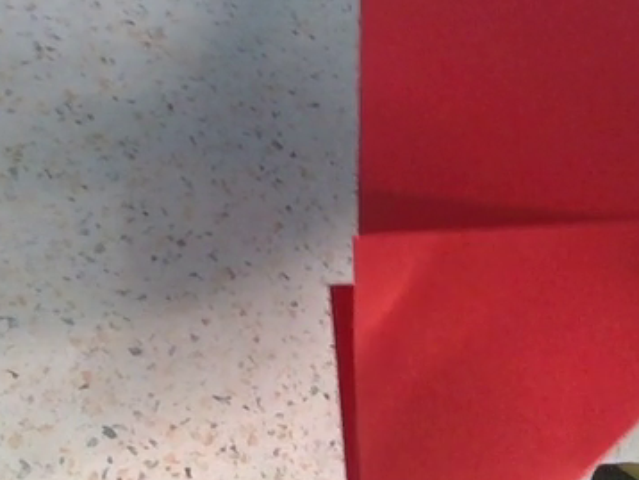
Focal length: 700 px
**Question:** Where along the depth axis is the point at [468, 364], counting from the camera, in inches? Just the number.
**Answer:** 5.8

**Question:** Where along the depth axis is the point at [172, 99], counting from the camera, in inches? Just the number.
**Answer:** 9.8

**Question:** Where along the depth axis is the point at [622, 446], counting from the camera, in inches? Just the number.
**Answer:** 13.4

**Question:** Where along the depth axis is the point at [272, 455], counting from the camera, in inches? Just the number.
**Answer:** 9.3

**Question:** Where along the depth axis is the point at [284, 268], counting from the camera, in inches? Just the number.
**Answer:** 10.1

